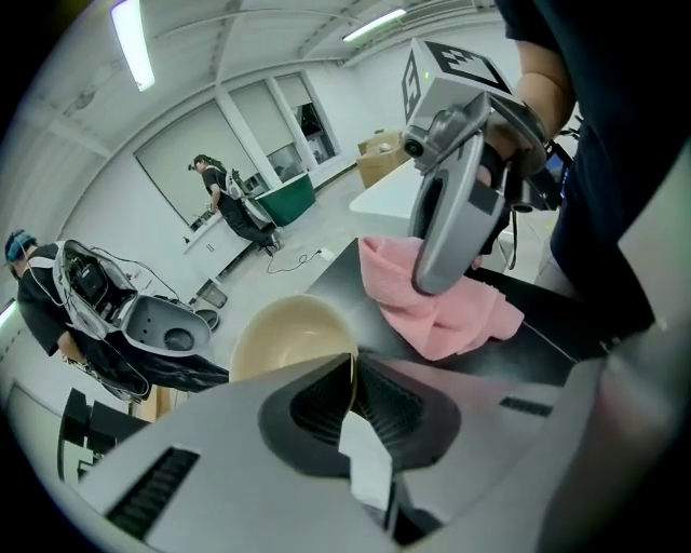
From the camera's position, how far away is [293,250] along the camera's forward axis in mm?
2015

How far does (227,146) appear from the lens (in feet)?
6.633

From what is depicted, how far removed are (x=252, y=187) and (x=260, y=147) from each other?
2.638 ft

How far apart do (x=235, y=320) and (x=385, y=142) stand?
3.170m

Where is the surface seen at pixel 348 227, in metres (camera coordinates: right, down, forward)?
(0.011, -0.567, 1.893)

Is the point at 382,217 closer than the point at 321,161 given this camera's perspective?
Yes

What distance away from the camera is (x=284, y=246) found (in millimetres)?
2158

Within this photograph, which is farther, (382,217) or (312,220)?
(312,220)

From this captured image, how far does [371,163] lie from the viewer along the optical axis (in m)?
2.012

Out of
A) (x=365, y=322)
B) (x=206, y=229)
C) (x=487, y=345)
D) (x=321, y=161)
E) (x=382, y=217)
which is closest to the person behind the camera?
(x=487, y=345)

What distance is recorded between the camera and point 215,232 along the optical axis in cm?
200.2

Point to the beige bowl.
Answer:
[286,335]

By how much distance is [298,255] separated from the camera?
1881mm

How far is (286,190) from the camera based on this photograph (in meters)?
2.327

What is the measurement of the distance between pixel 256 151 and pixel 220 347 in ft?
10.438

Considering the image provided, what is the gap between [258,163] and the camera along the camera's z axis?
8.024ft

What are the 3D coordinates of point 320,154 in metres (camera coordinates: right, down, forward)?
(-0.642, -2.840, 3.314)

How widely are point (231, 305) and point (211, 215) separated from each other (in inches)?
71.03
